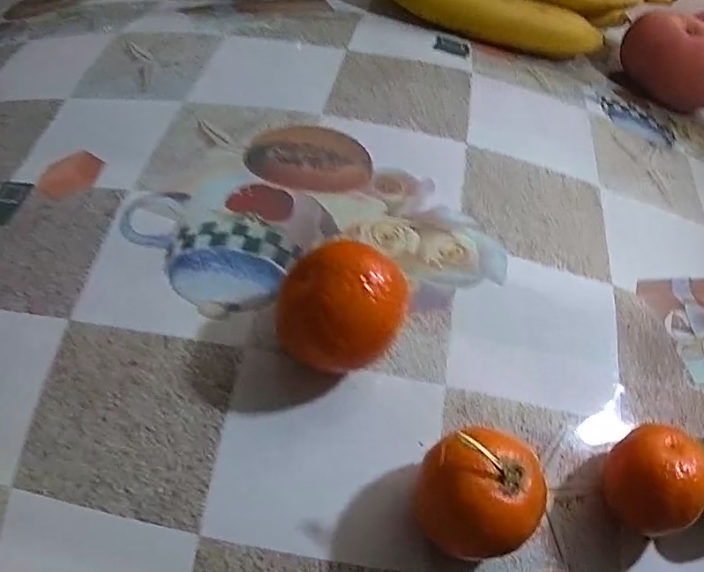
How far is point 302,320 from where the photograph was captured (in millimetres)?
152

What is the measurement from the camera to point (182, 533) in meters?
0.139

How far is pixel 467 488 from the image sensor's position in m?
0.125

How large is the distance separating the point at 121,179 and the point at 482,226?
0.152 m

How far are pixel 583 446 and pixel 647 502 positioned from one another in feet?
0.118

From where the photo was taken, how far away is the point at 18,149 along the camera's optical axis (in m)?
0.226

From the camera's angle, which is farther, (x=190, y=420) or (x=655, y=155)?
(x=655, y=155)

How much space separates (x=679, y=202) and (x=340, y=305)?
0.207 m

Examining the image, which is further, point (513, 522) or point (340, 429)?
point (340, 429)

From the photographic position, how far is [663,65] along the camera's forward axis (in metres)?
0.284

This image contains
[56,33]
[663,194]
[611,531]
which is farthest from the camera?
[56,33]

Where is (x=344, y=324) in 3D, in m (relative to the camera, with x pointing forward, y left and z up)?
(0.150, 0.002, -0.011)

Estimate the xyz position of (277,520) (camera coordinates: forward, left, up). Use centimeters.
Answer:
(14.5, 2.2, -6.7)

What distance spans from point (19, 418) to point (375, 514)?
12.3 cm

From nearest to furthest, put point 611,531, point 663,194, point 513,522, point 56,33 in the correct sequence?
1. point 513,522
2. point 611,531
3. point 663,194
4. point 56,33

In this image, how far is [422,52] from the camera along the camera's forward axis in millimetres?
288

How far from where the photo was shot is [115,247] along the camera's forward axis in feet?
0.642

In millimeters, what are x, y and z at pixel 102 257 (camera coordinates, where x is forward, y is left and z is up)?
(193, 94, 15)

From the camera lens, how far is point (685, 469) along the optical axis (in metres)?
0.134

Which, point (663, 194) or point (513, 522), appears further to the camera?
point (663, 194)

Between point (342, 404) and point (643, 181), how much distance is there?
0.201 meters

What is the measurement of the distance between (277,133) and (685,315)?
0.195 metres

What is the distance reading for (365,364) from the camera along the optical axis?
6.28 inches
